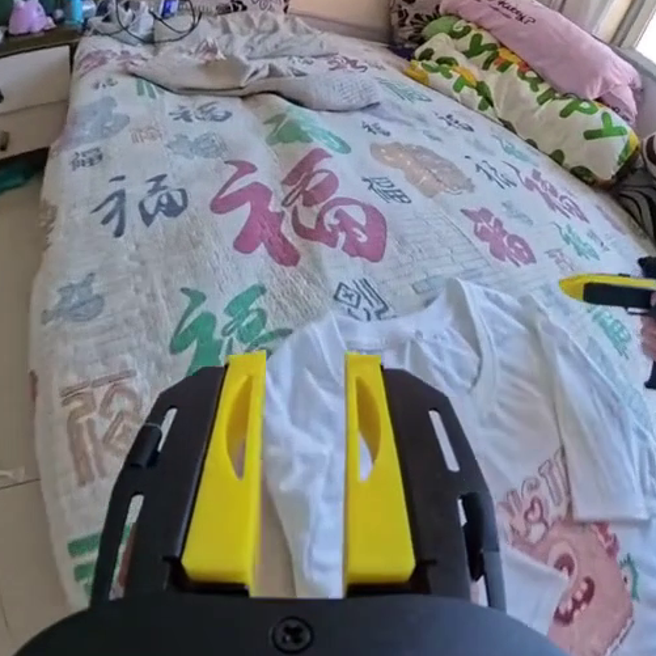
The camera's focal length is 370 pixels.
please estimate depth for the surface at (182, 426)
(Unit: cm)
Approximately 8.6 centimetres.
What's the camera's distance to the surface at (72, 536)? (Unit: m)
Looks like 0.174 metres.
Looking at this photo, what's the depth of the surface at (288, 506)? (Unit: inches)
That's 8.2 inches.
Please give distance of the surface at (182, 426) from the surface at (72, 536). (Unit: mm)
Close to 187 millimetres.
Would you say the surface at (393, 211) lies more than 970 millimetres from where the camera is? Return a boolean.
False
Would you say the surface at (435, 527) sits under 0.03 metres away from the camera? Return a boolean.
False
